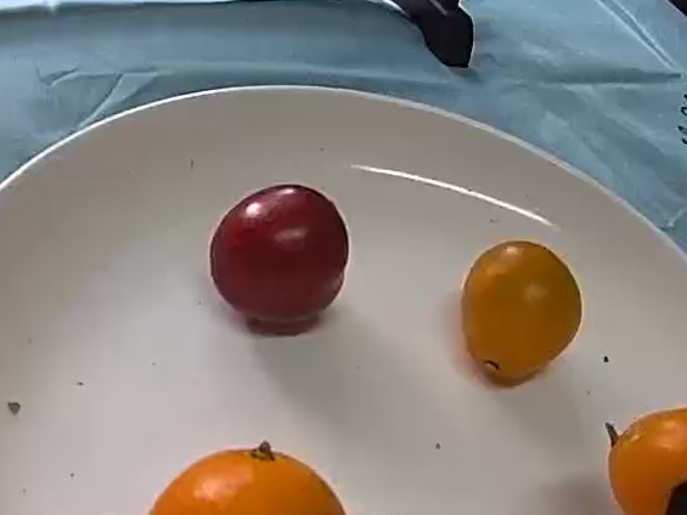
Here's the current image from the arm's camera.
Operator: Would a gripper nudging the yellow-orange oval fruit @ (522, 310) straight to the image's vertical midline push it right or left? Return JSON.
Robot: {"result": "left"}
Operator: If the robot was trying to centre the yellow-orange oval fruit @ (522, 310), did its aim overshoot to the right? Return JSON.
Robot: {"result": "no"}
